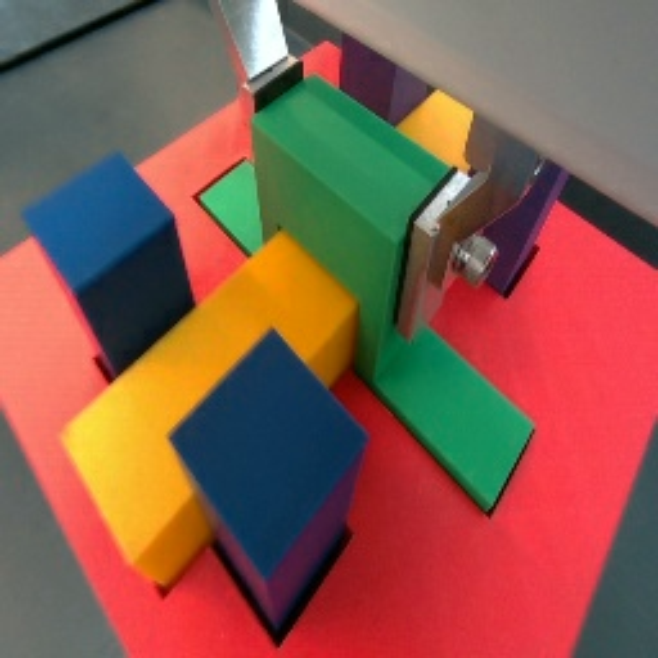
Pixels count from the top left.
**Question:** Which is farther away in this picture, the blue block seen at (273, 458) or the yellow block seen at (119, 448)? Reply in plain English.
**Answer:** I think the yellow block.

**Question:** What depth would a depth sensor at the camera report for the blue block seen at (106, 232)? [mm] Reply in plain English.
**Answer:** Somewhere near 104 mm.

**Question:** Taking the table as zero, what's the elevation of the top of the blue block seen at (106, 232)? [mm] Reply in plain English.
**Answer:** Its top is 108 mm up.

